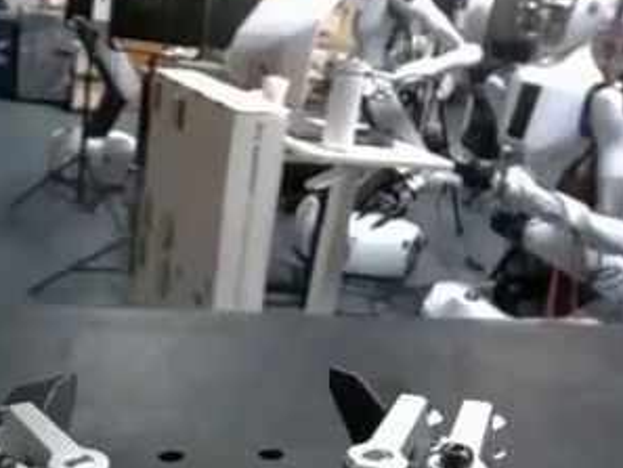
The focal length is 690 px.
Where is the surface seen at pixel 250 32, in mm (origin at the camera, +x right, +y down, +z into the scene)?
(-261, -833, 2844)

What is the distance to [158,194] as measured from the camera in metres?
1.814

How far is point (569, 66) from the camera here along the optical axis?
2097 millimetres

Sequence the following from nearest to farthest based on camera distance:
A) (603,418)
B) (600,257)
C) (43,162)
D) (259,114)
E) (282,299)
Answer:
(603,418) < (259,114) < (600,257) < (282,299) < (43,162)

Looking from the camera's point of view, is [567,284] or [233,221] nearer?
[233,221]

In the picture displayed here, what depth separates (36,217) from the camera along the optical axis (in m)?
3.112

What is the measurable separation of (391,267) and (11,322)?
2631 mm

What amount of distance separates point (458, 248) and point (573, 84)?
5.840ft

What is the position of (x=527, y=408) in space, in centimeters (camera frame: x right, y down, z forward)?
(17.0, 14.1, 60.2)

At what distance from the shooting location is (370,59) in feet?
9.830

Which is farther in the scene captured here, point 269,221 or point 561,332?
point 269,221

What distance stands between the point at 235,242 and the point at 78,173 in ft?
7.565

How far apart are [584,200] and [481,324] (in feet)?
5.259

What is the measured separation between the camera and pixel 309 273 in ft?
8.680

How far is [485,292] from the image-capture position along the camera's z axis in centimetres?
242.3

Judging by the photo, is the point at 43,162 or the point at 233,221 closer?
the point at 233,221

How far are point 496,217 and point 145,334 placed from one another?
6.200 ft

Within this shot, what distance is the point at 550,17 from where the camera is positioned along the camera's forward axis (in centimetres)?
209.5

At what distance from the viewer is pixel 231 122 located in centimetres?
131.4

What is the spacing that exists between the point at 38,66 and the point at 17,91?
0.331 m

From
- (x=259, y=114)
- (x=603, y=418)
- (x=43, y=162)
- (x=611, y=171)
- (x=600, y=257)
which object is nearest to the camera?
(x=603, y=418)

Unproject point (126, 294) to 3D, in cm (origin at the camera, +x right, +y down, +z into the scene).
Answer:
(-69.0, 22.6, 249.1)

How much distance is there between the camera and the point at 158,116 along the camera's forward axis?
1.806 meters
